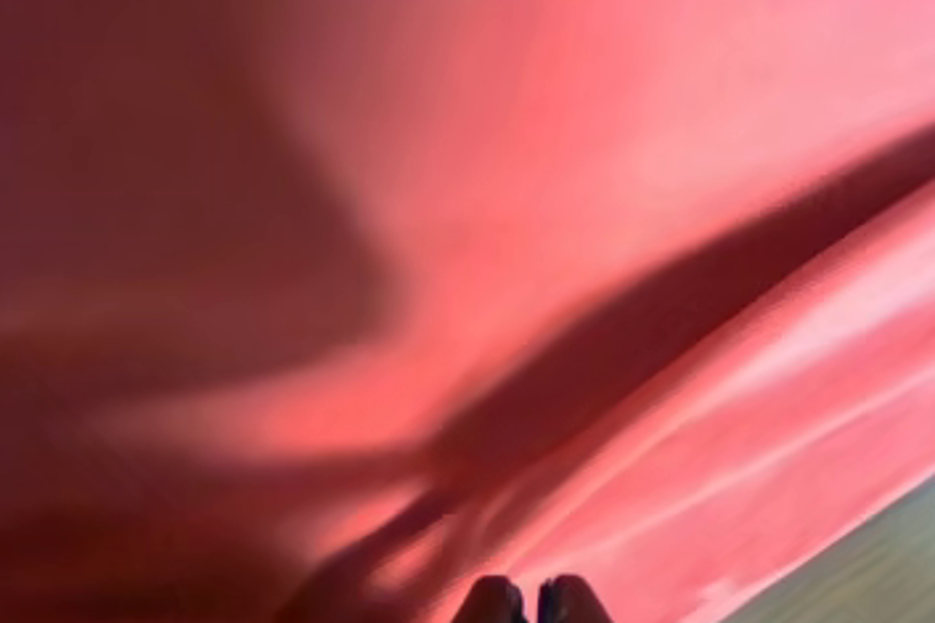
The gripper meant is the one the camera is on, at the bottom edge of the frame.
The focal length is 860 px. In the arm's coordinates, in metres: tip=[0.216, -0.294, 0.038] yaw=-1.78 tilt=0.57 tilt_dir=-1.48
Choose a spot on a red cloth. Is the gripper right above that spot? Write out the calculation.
Red cloth: at (207, 152)
Where the gripper would land: (378, 464)
Offset right in the picture: about -0.020 m
Offset up in the picture: about 0.048 m
Picture right, in the arm's axes = (cos(yaw), sin(yaw)) = (cos(-1.78), sin(-1.78)) = (-0.208, -0.978)
Picture up, in the arm's axes = (-sin(yaw), cos(yaw)) = (0.978, -0.208)
Move = offset right * picture right + offset up * picture up = -0.020 * (-0.208, -0.978) + 0.048 * (0.978, -0.208) = (0.051, 0.010) m
New position = tip + move = (0.216, -0.294) + (0.051, 0.010) = (0.267, -0.284) m
Distance to move = sqrt(0.051^2 + 0.010^2) = 0.052 m
Lined up (within 0.02 m)? 0.052 >= 0.02, so no
